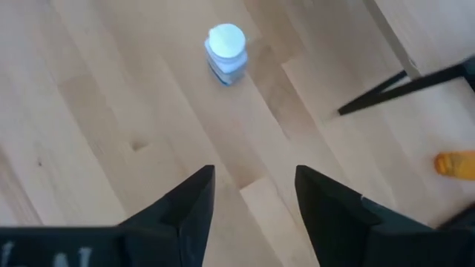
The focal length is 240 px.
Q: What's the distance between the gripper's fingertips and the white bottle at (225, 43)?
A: 18.4 cm
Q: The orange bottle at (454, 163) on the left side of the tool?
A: no
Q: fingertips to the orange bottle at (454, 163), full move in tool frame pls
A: 28.2 cm right; 9.7 cm down; 18.8 cm forward
